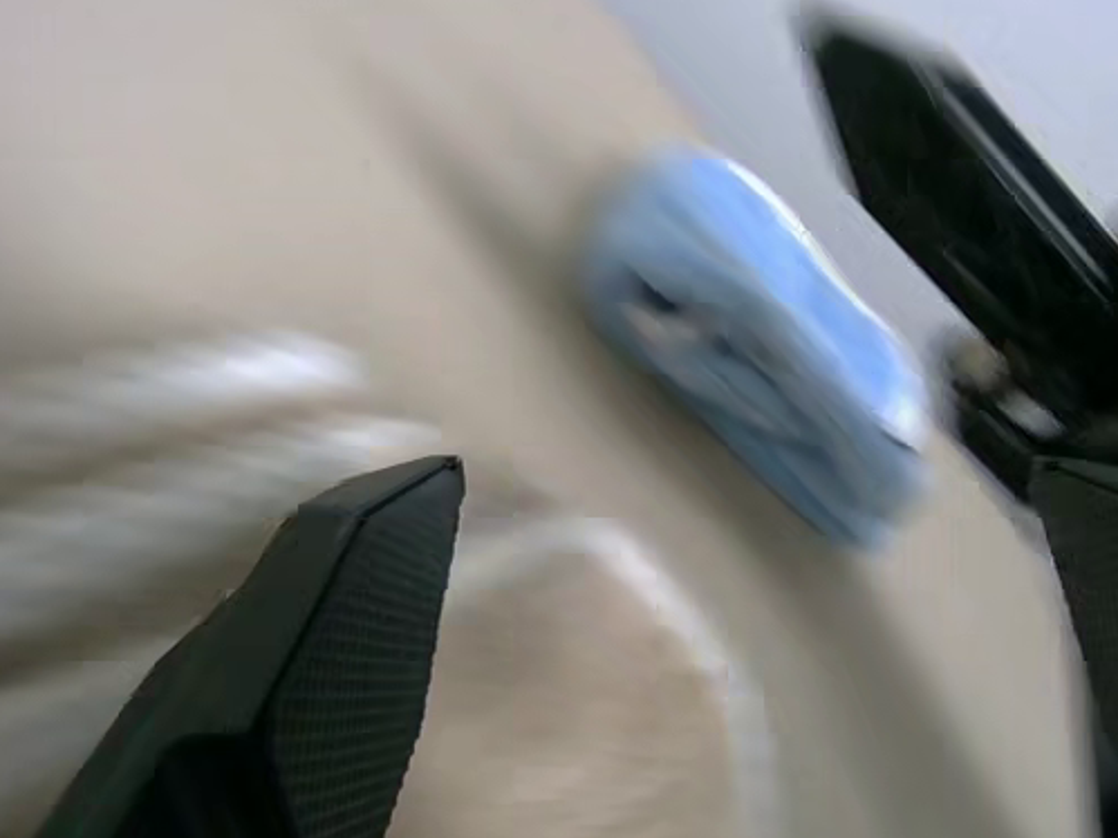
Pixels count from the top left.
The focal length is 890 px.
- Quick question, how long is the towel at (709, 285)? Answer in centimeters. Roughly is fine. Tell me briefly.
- Best guess, 15 cm.
